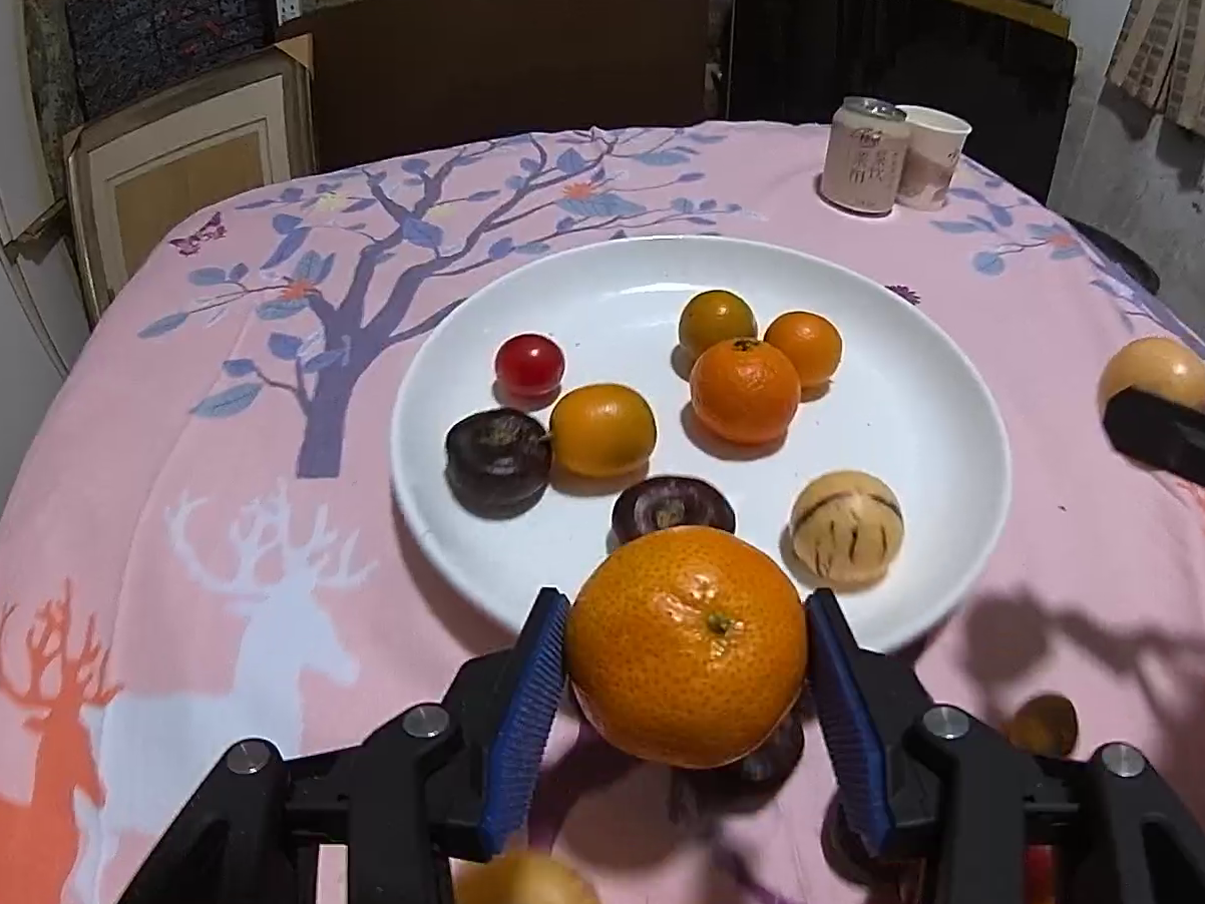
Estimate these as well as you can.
Operator: After a 90-degree counterclockwise rotation of the image, is the paper cup positioned below or above the small red tomato near column 528, row 365?
a. above
b. below
Robot: a.
Operator: Which horizontal direction in the image must a gripper holding the paper cup go to deliver it to the small red tomato near column 528, row 365, left or right?
a. left
b. right
Robot: a.
Operator: Towing the paper cup and the small red tomato near column 528, row 365 away from the lens together, is the small red tomato near column 528, row 365 the trailing one?
a. no
b. yes
Robot: b.
Operator: To back away from the white plate near column 906, row 410, should the gripper move toward the left or right side of the image?
a. left
b. right
Robot: a.
Operator: If the photo were a map with north at the top, would the small red tomato near column 528, row 365 be south of the paper cup?
a. yes
b. no
Robot: a.
